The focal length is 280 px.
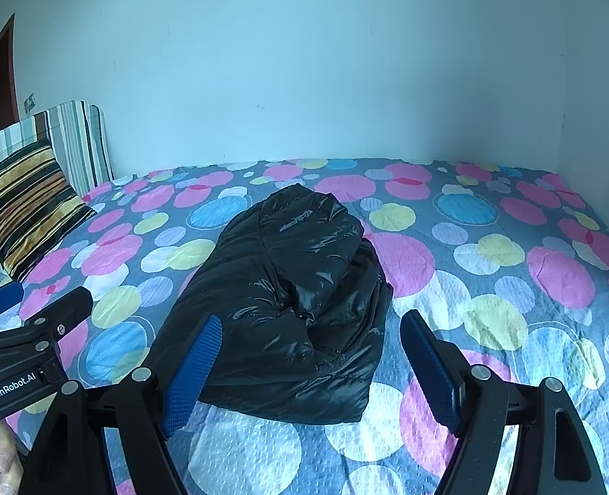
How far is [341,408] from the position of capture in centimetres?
21.9

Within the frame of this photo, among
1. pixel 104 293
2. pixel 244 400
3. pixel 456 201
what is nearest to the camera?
pixel 244 400

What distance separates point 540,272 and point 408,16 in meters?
0.79

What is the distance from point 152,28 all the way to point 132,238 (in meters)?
0.82

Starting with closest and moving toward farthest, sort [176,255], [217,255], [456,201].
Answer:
[217,255] → [176,255] → [456,201]

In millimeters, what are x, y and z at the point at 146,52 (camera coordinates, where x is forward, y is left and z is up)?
(755, 614, 745)

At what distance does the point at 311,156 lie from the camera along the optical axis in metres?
0.92

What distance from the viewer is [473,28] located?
1.810 ft

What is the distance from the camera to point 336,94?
0.79m

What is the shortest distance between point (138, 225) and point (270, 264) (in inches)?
22.81

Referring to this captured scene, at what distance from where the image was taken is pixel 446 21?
56.7 cm

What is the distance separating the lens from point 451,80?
0.68m

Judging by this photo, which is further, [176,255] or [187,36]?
[187,36]

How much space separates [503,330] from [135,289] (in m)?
0.59

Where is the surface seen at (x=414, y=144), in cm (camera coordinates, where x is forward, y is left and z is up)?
(82.5, -35.9, 33.6)

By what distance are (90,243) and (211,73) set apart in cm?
67.4

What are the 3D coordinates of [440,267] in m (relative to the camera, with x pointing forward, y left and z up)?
(0.420, -0.221, -0.033)

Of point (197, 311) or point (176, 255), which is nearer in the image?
point (197, 311)

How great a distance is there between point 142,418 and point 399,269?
426 mm

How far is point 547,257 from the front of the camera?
1.275ft

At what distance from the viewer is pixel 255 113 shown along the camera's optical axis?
0.86m

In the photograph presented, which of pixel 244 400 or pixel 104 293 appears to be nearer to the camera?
pixel 244 400

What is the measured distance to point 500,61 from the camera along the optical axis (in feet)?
1.93
